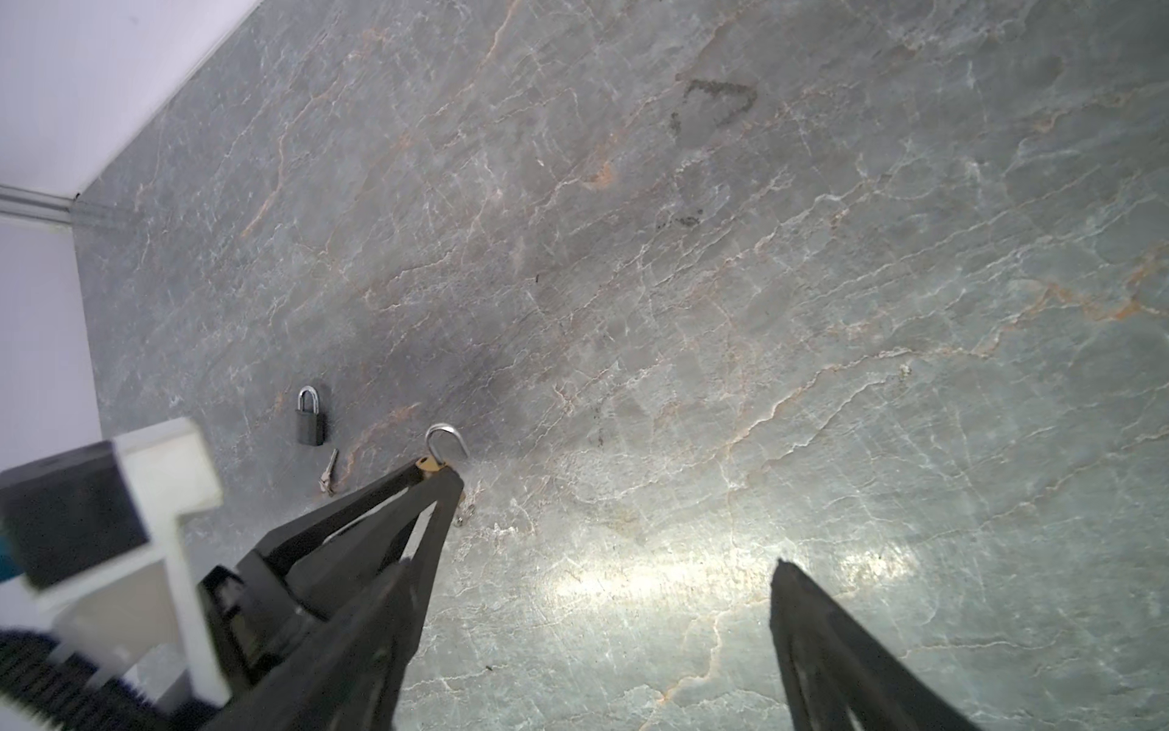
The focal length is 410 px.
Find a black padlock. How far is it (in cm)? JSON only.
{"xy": [310, 420], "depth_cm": 37.9}
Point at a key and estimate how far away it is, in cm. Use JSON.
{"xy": [326, 476], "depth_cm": 38.0}
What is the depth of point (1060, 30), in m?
0.18
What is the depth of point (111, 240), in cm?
55.0
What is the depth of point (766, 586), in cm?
23.5
